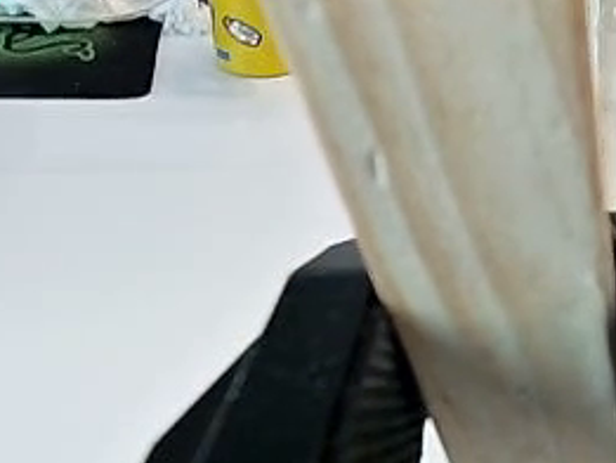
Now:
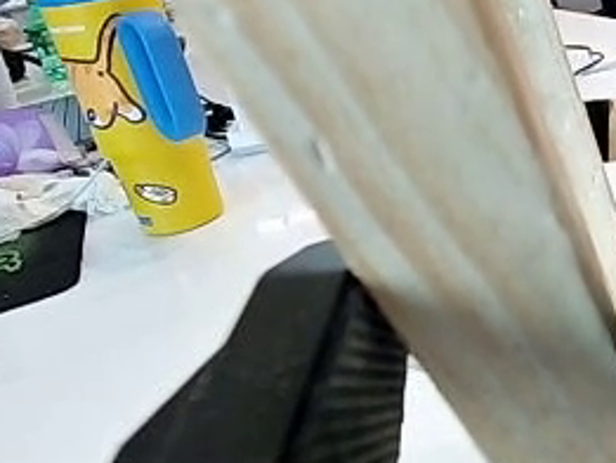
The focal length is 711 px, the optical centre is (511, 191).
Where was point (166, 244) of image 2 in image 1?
[237, 84]
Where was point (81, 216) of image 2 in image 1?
[156, 26]
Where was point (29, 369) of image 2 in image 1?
[96, 164]
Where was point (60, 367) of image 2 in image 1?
[126, 172]
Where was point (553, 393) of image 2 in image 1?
moved
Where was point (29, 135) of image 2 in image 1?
out of view
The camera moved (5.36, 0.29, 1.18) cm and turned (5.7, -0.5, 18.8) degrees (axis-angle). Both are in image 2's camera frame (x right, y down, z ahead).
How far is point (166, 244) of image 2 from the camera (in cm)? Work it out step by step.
In image 1: (237, 84)
Lens distortion: small
With the camera's turn undone = (237, 84) rotated by (-5.7, 0.5, -18.8) degrees = (237, 246)
Parallax in x = 237 - 166 = 71 px
Pixels from centre = 237 - 511 = -274 px
Depth = (focal length * move right - pixels from centre * move ahead) / parallax = (711 * 5.36 - (-274) * 1.18) / 71 = (3810.96 - (-323.32)) / 71 = 4134.28 / 71 = 58.2 cm
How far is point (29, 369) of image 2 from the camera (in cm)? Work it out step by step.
In image 1: (96, 164)
Lens distortion: small
With the camera's turn undone = (96, 164) rotated by (-5.7, 0.5, -18.8) degrees = (125, 369)
Parallax in x = 125 - 29 = 96 px
Pixels from centre = 125 - 511 = -386 px
Depth = (focal length * move right - pixels from centre * move ahead) / parallax = (711 * 5.36 - (-386) * 1.18) / 96 = (3810.96 - (-455.48)) / 96 = 4266.44 / 96 = 44.4 cm
